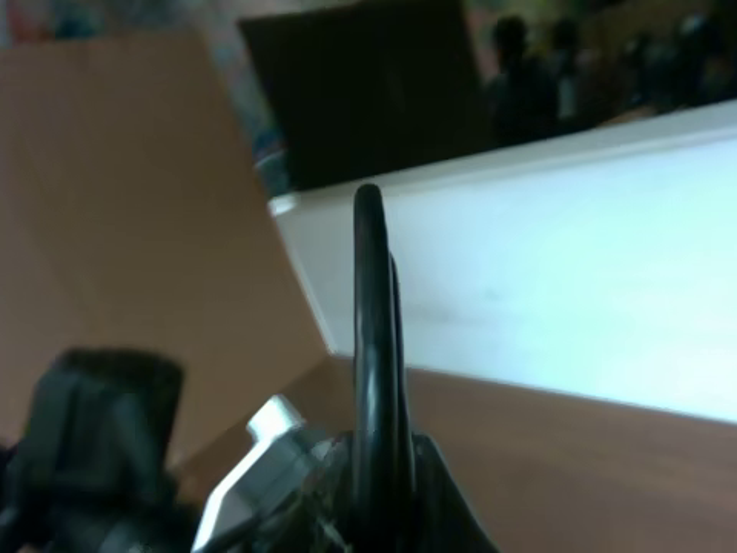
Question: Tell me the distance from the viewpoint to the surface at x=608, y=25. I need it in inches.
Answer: About 64.5 in

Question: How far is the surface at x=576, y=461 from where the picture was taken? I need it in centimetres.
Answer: About 64.4 cm

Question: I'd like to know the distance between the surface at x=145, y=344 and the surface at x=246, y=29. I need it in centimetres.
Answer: About 66.7 cm

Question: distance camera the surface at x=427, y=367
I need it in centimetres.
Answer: About 100.2 cm

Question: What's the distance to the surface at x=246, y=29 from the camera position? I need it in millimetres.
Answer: About 1047 mm

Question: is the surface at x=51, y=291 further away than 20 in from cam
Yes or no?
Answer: Yes

